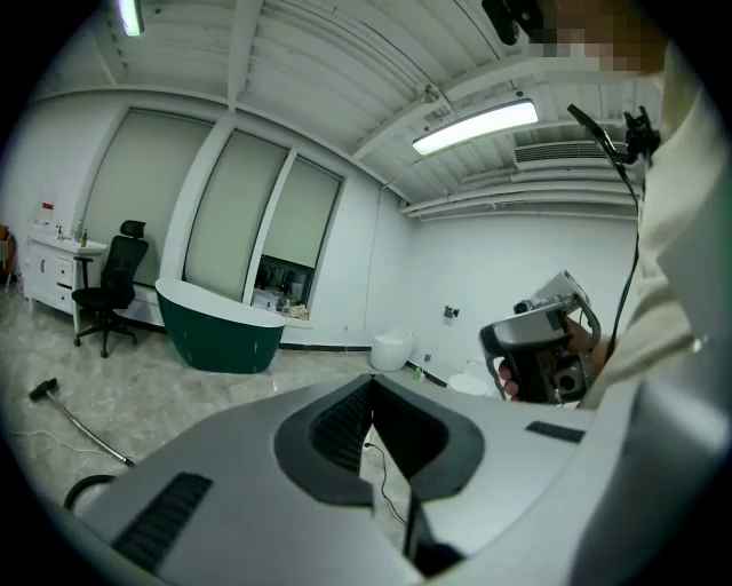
Of the spot at pixel (x=410, y=325) and the spot at pixel (x=455, y=153), which sits deeper in the scene? The spot at pixel (x=410, y=325).
Nearer to camera: the spot at pixel (x=530, y=272), or the spot at pixel (x=287, y=210)? The spot at pixel (x=530, y=272).
What's nearer the camera in this picture, the spot at pixel (x=244, y=224) or the spot at pixel (x=292, y=295)? The spot at pixel (x=244, y=224).
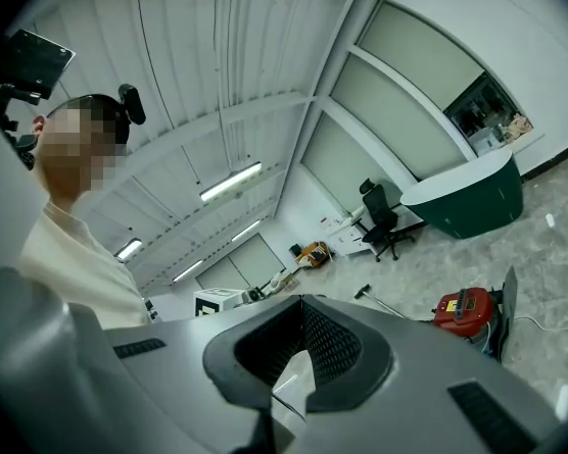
Of the spot at pixel (x=195, y=266) and the spot at pixel (x=191, y=199), which sits deeper in the scene? The spot at pixel (x=195, y=266).
Nearer to camera: the spot at pixel (x=168, y=317), or the spot at pixel (x=337, y=209)? The spot at pixel (x=337, y=209).
What's nearer the camera in this picture, the spot at pixel (x=280, y=264) or the spot at pixel (x=348, y=178)? The spot at pixel (x=348, y=178).
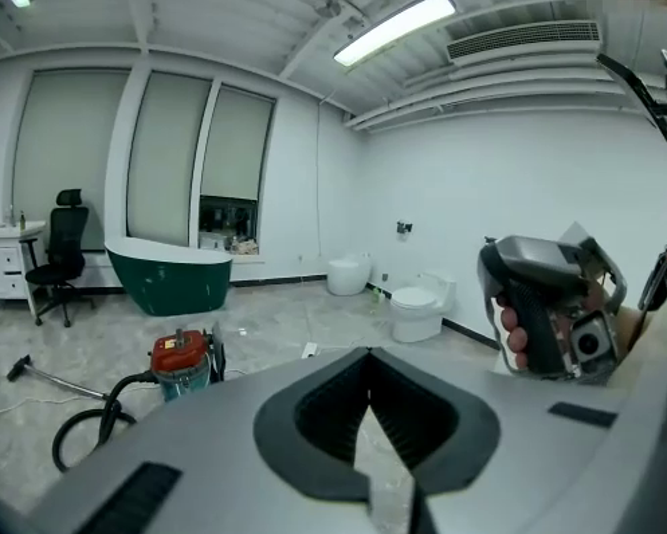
Of the spot at pixel (x=357, y=307) and the spot at pixel (x=345, y=326), which sits deeper in the scene? The spot at pixel (x=357, y=307).
Nearer to camera: the spot at pixel (x=414, y=231), or the spot at pixel (x=364, y=141)? The spot at pixel (x=414, y=231).
What's nearer the camera in this picture, the spot at pixel (x=184, y=295) or the spot at pixel (x=240, y=165)? The spot at pixel (x=184, y=295).
